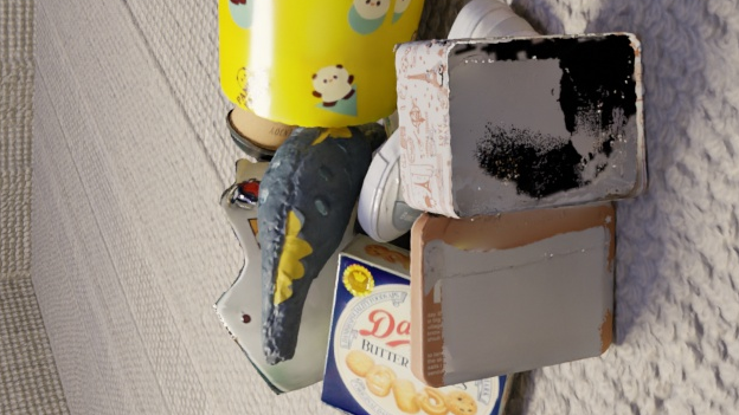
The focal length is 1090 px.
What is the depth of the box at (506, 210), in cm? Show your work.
Edges: (519, 38), (519, 371)
Real size ≈ 25.2 cm
Apparent size = 371 - 38 = 333 px
Distance = focal length * real size / apparent size = 1090 * 25.2 / 333 = 82.5 cm
